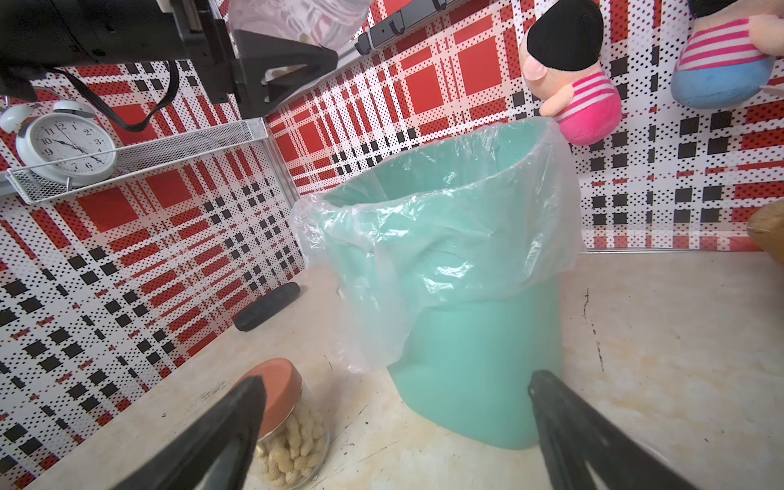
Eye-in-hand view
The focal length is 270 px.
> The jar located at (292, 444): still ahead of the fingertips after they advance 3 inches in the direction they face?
yes
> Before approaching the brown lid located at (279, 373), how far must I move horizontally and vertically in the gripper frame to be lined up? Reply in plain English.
Aligning the claw with the brown lid located at (279, 373) in the end effector's frame takes 5.1 inches left and 6.7 inches down.
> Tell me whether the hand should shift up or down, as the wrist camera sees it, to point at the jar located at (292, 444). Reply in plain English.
In the gripper's camera frame, the direction toward the jar located at (292, 444) is down.
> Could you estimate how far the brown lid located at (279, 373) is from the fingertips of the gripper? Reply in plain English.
The brown lid located at (279, 373) is located 10.2 inches from the end effector's fingertips.
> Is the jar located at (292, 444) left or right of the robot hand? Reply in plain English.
To center on the jar located at (292, 444), the arm must translate left.
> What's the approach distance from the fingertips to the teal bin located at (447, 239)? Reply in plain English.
Moving straight along its axis, the tool tip reaches the level of the teal bin located at (447, 239) after 3.9 inches.
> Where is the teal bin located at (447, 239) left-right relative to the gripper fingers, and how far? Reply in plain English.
I need to move sideways to line up with the teal bin located at (447, 239), and the move is 1.3 inches right.
